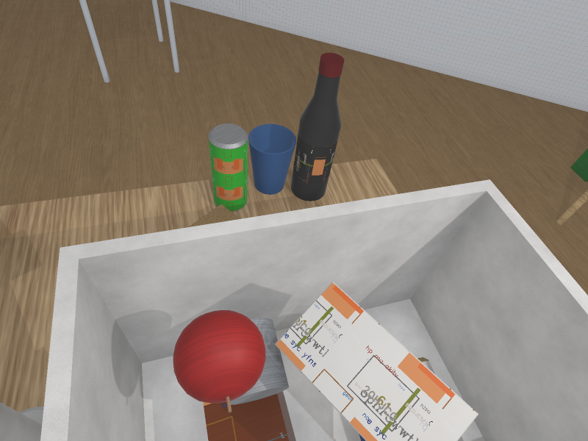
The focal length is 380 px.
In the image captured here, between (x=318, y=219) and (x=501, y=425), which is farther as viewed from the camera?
(x=501, y=425)

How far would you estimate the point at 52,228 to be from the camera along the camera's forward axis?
545 millimetres

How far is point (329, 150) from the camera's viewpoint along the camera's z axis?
55.2 cm

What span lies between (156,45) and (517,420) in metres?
2.597

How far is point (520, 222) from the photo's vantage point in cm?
33.9

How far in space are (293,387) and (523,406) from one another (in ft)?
0.762

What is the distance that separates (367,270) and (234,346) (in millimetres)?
201

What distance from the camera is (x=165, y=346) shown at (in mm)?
421

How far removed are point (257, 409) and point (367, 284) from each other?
0.607ft

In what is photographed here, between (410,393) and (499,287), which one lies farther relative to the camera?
(499,287)

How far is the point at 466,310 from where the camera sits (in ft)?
1.368

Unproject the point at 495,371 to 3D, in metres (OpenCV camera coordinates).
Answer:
(0.207, 0.155, 0.389)

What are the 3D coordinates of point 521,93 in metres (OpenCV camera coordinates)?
(1.457, -0.812, 2.426)

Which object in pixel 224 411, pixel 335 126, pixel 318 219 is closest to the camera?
pixel 318 219

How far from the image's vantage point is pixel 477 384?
1.374 feet

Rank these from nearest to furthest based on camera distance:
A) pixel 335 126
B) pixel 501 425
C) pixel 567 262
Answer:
pixel 501 425
pixel 335 126
pixel 567 262

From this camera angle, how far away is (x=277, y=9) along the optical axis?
2.555 m

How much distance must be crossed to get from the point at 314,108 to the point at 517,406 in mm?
407

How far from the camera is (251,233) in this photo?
0.306 meters

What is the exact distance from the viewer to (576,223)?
1.730m

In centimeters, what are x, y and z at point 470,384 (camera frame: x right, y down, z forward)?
(20.0, 18.7, 43.1)

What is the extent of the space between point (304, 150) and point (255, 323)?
0.296 meters

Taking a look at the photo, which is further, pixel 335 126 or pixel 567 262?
pixel 567 262
